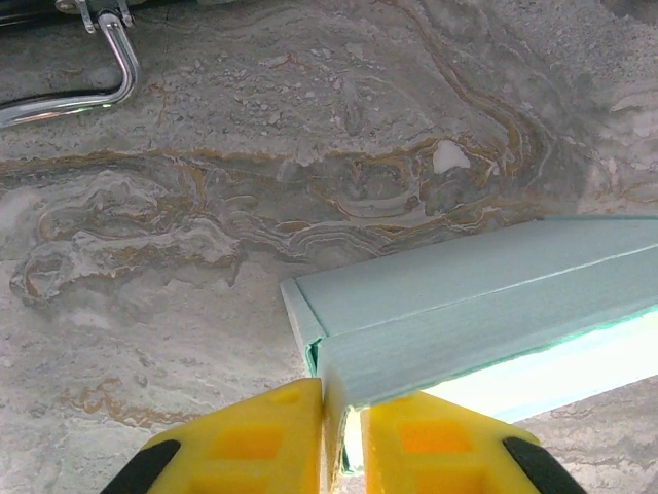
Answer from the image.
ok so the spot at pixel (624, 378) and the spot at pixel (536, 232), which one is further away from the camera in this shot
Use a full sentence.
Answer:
Checking the spot at pixel (624, 378) against the spot at pixel (536, 232), the farther from the camera turns out to be the spot at pixel (536, 232).
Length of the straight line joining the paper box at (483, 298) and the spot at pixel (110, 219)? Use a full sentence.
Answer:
The straight-line distance between the paper box at (483, 298) and the spot at pixel (110, 219) is 17 cm.
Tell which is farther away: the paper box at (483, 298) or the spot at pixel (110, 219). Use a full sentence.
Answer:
When the paper box at (483, 298) and the spot at pixel (110, 219) are compared by camera distance, the farther is the spot at pixel (110, 219).
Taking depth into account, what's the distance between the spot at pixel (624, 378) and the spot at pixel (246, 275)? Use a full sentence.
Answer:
Between the spot at pixel (624, 378) and the spot at pixel (246, 275), the distance is 16 cm.
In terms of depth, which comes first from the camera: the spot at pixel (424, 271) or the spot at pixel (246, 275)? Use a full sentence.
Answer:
Of the spot at pixel (246, 275) and the spot at pixel (424, 271), the one nearer the lens is the spot at pixel (424, 271).
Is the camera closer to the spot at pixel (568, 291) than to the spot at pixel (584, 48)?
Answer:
Yes
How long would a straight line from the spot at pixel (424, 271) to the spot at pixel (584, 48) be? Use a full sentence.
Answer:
Measured point to point, the spot at pixel (424, 271) and the spot at pixel (584, 48) are 18 cm apart.
